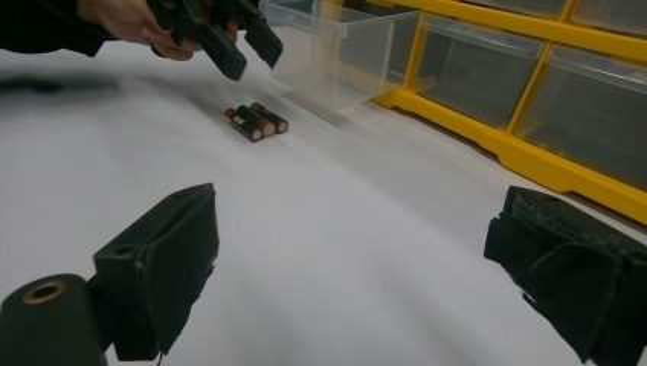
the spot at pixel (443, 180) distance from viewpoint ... 27.7 centimeters
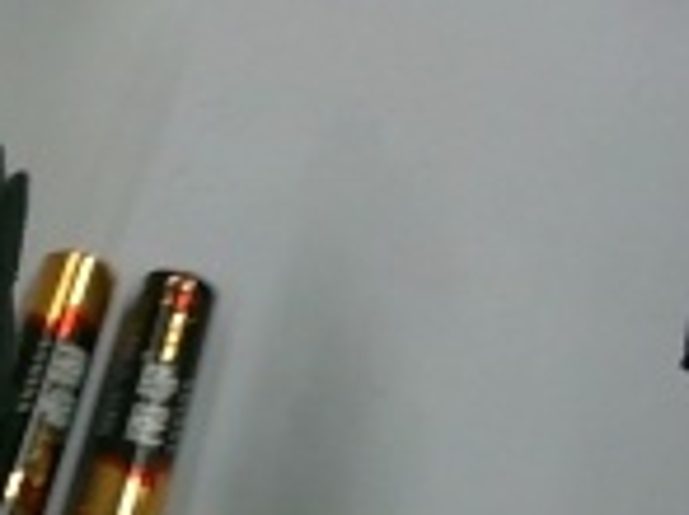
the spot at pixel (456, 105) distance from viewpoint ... 22.3 centimeters
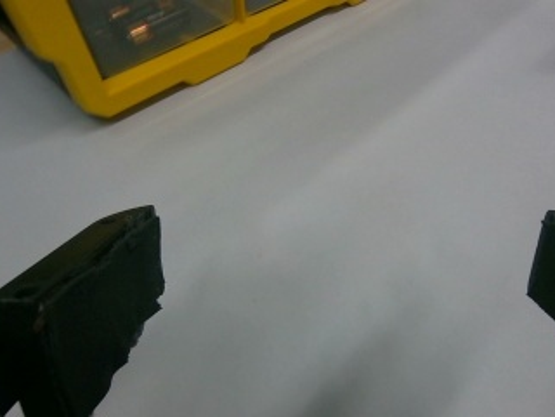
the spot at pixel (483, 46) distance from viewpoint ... 32.2 centimeters
